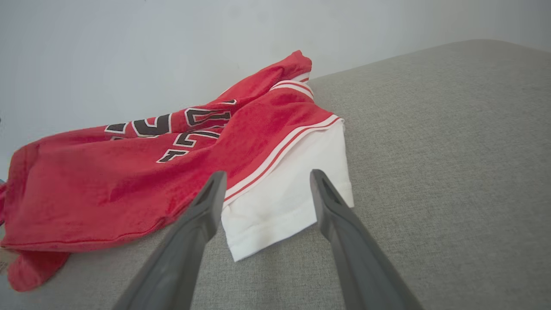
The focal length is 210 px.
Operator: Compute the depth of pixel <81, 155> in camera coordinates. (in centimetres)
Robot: 21.3 cm
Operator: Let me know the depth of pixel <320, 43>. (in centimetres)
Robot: 50.6 cm
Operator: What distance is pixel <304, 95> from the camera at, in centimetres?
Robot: 24.7 cm
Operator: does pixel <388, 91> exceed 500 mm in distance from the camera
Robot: Nope
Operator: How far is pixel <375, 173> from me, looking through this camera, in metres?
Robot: 0.177 m
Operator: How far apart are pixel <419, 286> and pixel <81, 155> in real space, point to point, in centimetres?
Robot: 31.4 cm
